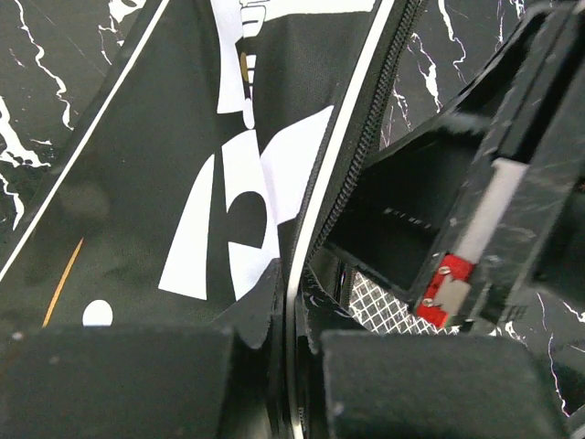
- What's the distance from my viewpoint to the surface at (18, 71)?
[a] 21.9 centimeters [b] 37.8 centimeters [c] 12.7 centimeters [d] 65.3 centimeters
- [a]
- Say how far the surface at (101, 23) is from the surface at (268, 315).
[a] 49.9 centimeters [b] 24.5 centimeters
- [b]
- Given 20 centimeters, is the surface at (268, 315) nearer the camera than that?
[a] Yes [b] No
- [a]
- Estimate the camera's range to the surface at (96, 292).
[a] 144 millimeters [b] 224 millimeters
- [b]
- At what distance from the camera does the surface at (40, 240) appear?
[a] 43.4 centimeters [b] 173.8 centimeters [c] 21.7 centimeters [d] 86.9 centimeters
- [c]
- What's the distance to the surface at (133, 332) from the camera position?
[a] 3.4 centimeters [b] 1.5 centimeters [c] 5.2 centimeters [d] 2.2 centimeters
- [a]
